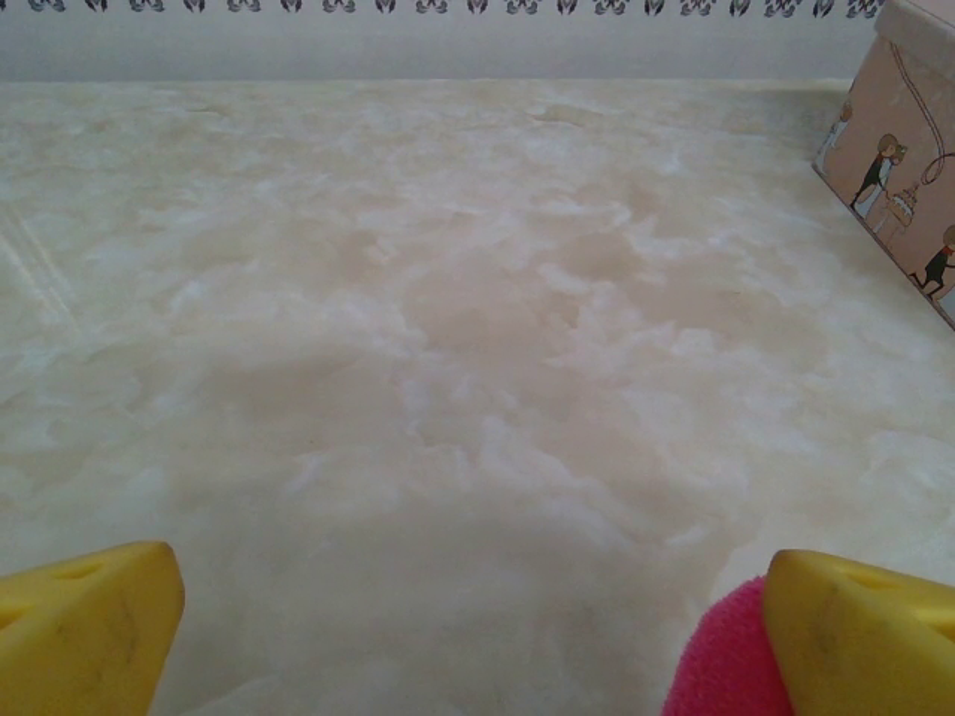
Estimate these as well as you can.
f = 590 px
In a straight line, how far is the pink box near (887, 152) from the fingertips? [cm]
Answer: ~29.7 cm.
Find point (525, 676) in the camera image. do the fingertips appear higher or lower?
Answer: Higher.
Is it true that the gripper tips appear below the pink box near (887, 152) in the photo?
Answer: Yes.
